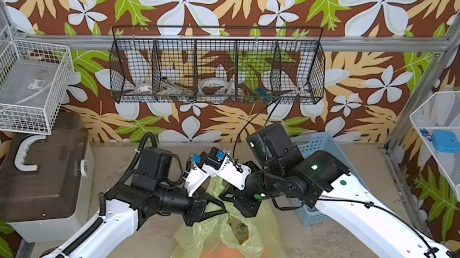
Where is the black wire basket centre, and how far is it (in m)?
(197, 65), 0.988 m
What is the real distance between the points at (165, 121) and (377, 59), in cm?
68.4
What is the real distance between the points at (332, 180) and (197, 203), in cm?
27.2
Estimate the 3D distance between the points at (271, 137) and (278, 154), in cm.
3.1
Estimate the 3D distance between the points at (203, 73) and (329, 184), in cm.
61.5
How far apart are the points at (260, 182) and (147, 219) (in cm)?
22.2
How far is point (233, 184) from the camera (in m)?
0.663
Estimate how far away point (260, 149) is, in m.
0.595
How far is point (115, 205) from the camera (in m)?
0.593
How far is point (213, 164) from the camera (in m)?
0.649
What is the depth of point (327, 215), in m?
0.540
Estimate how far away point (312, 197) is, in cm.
53.1
